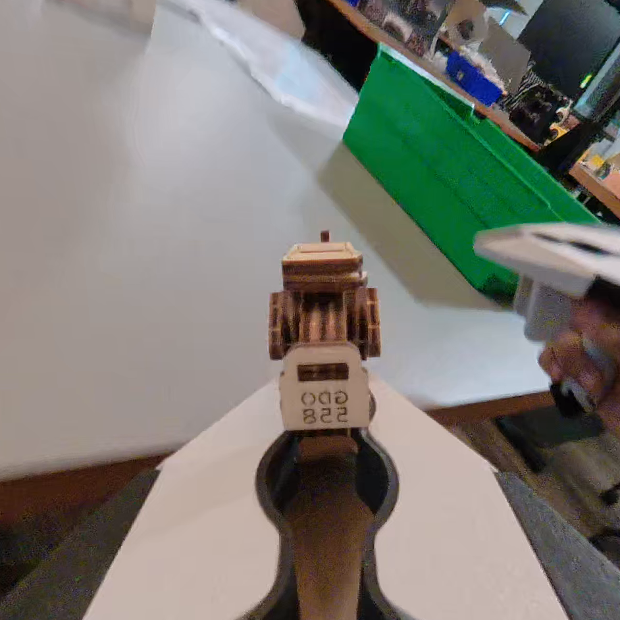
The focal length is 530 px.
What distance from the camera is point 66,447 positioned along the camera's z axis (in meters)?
0.177

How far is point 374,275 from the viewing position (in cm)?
43.6

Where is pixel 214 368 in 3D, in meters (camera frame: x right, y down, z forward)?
(-0.044, 0.030, 0.248)

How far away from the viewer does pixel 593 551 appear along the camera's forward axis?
7.1cm

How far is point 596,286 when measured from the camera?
0.288 meters

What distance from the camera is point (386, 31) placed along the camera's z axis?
263.3 cm

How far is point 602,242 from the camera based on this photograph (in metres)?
0.323

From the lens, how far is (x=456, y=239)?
570 mm

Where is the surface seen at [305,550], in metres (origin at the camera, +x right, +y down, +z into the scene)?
(-0.002, 0.114, 0.232)

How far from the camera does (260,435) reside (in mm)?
101

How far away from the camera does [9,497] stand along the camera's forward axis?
0.544ft
